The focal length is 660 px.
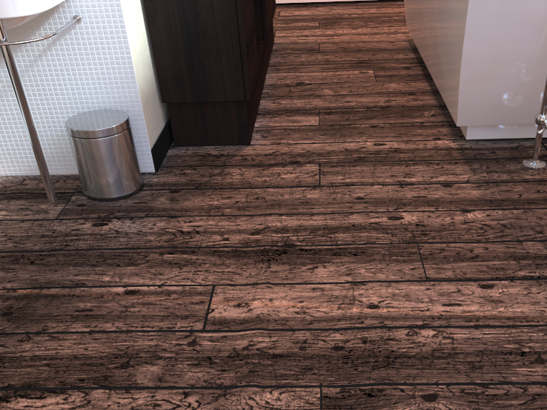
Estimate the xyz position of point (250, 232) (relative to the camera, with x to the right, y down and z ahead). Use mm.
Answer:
(-75, 90, 2142)

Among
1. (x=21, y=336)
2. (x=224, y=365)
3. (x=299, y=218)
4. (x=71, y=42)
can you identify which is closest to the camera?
(x=224, y=365)

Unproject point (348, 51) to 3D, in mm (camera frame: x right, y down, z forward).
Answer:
(465, -945, 4061)

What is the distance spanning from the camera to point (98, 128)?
2260 mm

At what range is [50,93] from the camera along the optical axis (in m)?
2.45

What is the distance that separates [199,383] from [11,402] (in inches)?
17.0

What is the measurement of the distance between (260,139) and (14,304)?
1318 millimetres

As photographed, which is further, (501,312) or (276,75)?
(276,75)

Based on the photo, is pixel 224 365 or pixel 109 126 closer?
pixel 224 365

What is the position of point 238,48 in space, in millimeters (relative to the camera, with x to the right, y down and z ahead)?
(-135, -605, 2574)

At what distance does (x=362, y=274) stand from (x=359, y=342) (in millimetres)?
297

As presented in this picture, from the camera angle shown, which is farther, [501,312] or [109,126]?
[109,126]

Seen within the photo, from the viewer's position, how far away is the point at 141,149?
8.38ft

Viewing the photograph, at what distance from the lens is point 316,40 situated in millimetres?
4346

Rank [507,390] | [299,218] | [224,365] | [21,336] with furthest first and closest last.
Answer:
[299,218]
[21,336]
[224,365]
[507,390]

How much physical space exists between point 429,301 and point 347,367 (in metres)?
0.34

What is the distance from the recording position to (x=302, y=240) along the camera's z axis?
207 centimetres

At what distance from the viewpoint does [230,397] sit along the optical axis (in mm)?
1494

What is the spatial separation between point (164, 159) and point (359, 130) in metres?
0.85

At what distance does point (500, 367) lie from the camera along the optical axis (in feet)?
4.97

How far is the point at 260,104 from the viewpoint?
326cm

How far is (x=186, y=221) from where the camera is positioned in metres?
2.23

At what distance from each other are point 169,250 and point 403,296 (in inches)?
29.4
